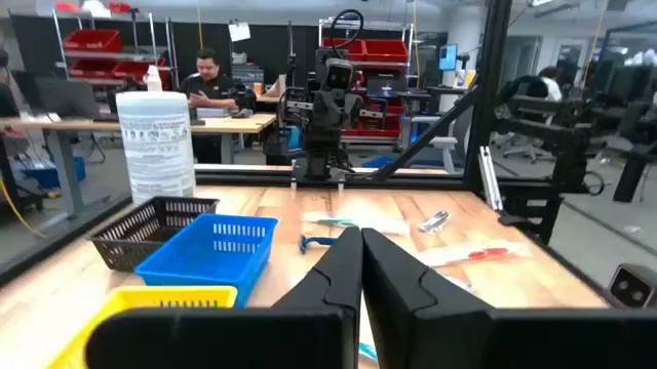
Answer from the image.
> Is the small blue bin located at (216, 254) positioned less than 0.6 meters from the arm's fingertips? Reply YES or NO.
YES
